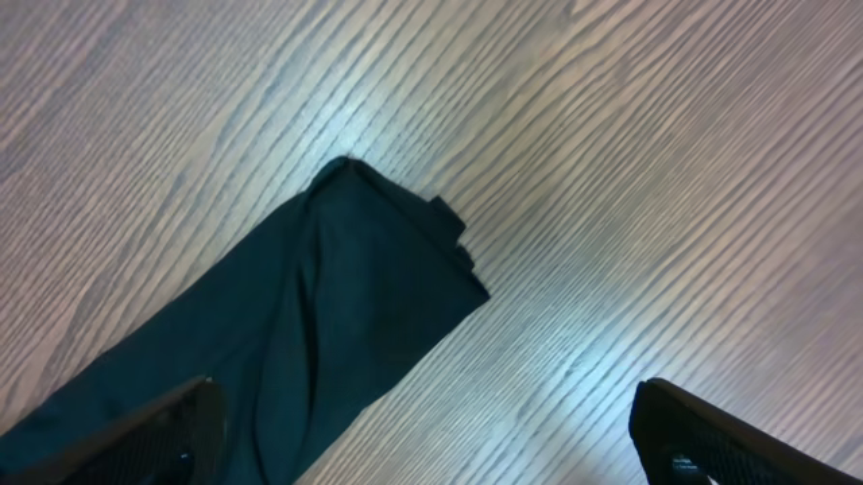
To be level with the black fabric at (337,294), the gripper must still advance 177 mm.
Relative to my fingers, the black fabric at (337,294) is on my left.
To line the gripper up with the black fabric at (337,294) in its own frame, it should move 61 mm to the left and 82 mm down.
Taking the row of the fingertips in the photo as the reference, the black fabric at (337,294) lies above it.
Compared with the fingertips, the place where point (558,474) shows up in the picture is lower.
